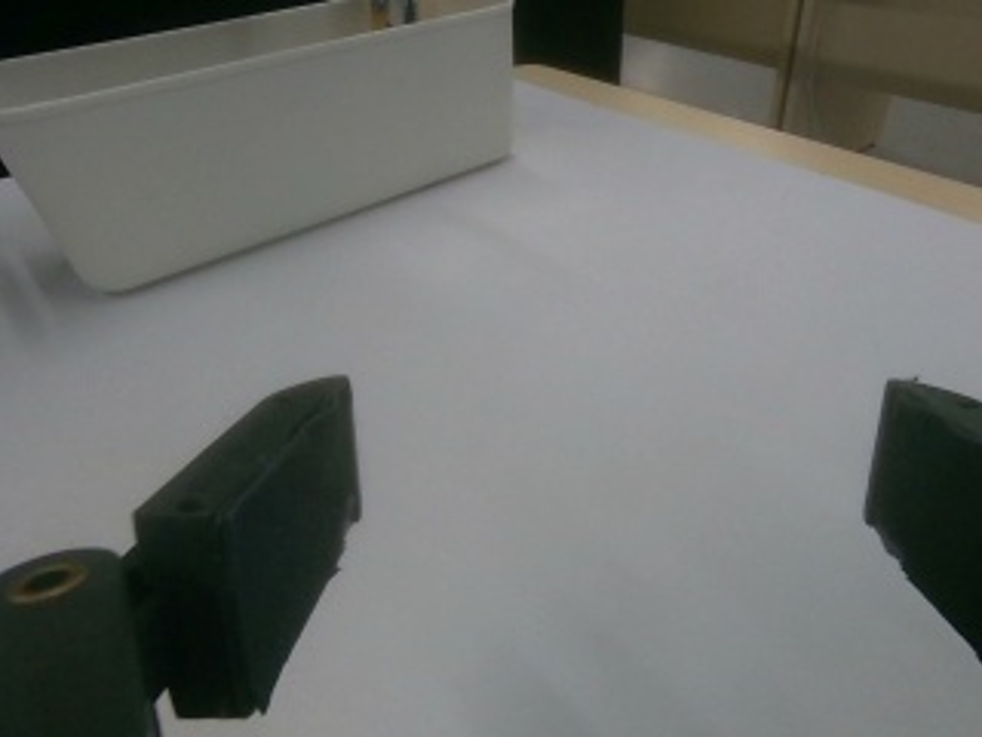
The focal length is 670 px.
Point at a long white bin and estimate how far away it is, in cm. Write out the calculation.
Position in the image: (197, 139)
Edges: (19, 183), (511, 94)
Span in pixels = sqrt((511 - 19)^2 + (183 - 94)^2) = 500 px
True span ≈ 26.1 cm
Distance = focal length * true span / span in pixels = 670 * 26.1 / 500 = 35.0 cm
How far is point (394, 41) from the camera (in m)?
0.357
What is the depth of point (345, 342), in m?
0.301
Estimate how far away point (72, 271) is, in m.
0.359
